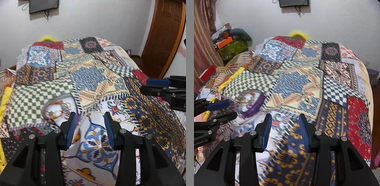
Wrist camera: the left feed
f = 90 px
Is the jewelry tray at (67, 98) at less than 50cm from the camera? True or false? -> True
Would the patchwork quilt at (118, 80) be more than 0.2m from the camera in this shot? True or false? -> True
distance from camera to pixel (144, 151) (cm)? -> The depth is 4.9cm.
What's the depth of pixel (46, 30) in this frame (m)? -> Approximately 0.874m.
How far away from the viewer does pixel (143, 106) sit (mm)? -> It's roughly 228mm from the lens.
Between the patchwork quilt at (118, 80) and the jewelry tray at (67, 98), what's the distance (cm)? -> approx 17.5cm
